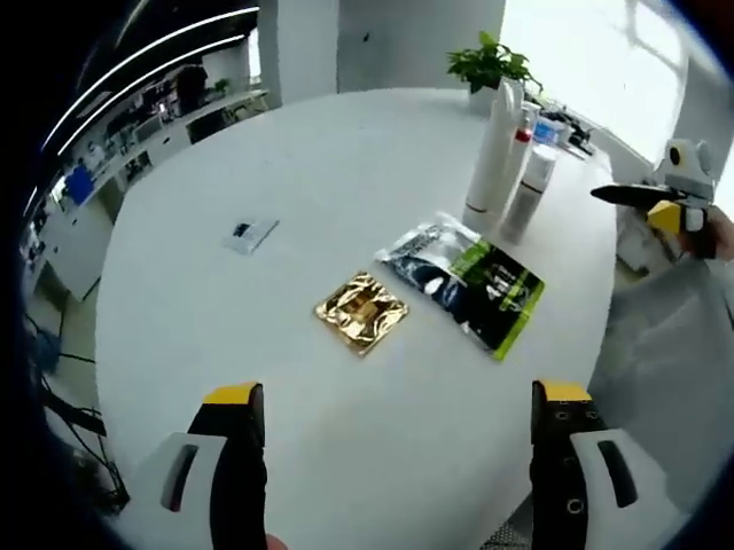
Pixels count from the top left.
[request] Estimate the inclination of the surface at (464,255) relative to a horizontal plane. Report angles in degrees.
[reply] About 1 deg.
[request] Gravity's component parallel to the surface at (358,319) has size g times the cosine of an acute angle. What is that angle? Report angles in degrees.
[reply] About 90 deg.
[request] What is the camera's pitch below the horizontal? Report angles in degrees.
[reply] About 52 deg.
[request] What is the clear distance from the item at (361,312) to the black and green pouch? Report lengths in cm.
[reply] About 2.0cm.
